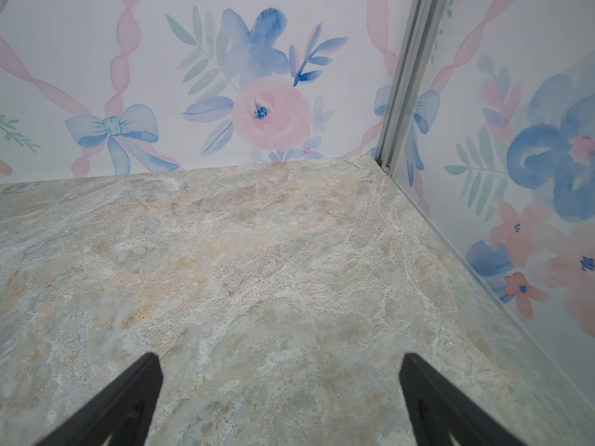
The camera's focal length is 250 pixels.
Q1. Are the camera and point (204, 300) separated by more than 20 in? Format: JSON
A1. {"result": false}

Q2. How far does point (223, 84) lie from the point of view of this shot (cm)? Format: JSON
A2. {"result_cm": 40.0}

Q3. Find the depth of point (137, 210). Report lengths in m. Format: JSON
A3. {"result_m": 0.367}

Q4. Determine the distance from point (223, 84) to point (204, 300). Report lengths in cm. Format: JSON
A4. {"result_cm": 31.8}

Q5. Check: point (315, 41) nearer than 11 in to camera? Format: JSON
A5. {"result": false}

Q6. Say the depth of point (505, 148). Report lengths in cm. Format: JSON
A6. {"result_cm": 29.8}

